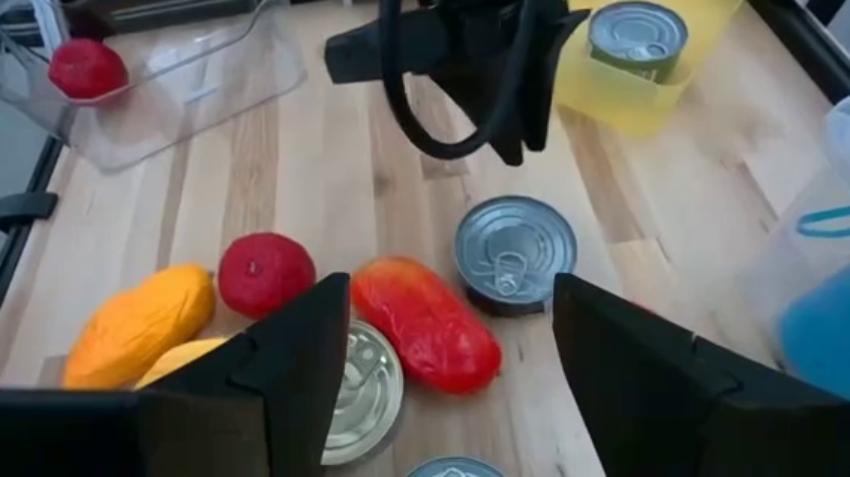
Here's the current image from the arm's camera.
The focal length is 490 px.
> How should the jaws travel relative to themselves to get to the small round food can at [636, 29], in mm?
right: 201 / up: 54 / forward: 384
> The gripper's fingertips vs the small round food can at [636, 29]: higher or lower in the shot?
lower
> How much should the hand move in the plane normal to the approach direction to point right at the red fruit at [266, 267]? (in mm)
left: 107 / down: 98
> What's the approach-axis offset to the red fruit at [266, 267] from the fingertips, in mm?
202
